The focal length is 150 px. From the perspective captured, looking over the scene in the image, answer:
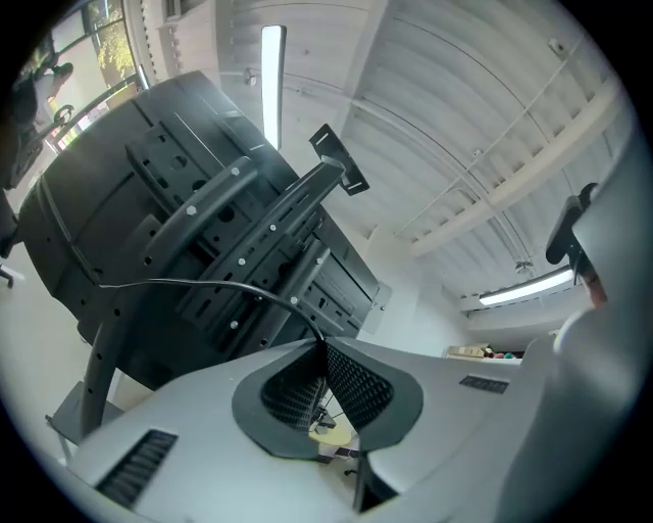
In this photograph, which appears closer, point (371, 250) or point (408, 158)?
point (408, 158)

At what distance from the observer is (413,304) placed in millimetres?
1799

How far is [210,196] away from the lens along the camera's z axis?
0.640 ft

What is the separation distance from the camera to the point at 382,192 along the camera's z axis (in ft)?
5.524

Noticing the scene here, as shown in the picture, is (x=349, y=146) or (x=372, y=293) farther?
(x=349, y=146)

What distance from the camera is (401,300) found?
1.776 meters

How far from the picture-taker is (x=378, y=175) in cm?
152.7

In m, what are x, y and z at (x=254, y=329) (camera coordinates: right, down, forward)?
(-0.121, 0.123, 0.241)

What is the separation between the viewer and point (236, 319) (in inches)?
11.75

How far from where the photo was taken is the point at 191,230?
0.184 metres

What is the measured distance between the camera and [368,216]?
2.112 m

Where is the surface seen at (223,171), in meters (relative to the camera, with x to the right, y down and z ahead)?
(-0.163, -0.142, 0.205)

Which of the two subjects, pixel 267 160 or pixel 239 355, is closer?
pixel 239 355

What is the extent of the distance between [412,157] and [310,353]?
1.695m

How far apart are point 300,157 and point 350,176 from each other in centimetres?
172.2

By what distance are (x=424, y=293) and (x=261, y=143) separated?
252.5 cm

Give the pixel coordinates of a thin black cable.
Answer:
(232,284)

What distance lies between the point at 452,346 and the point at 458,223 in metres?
1.864
